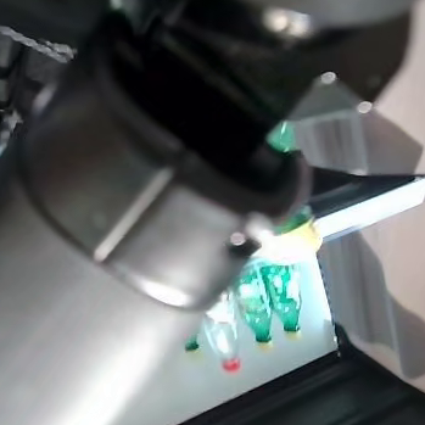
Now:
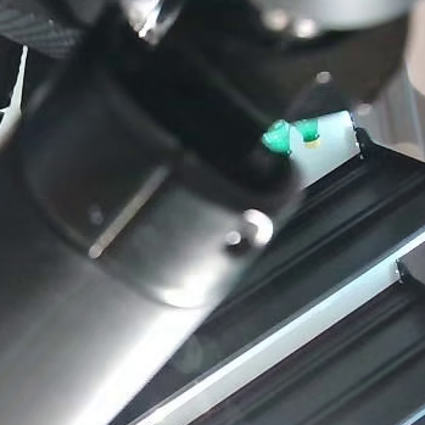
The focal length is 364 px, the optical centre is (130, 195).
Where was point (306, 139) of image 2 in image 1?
[286, 329]
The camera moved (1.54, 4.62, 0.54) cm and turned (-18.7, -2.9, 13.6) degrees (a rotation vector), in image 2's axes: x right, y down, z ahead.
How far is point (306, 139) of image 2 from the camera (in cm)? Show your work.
In image 1: (286, 329)
Lens distortion: small
With the camera's turn undone = (286, 329) rotated by (18.7, 2.9, -13.6) degrees = (313, 166)
Disparity in y = 166 - 139 = 27 px
Pixels from centre = 166 - 195 = -29 px
Depth = (focal length * move down - pixels from centre * move ahead) / disparity = (364 * 4.62 - (-29) * 0.54) / 27 = (1681.68 - (-15.66)) / 27 = 1697.34 / 27 = 62.9 cm
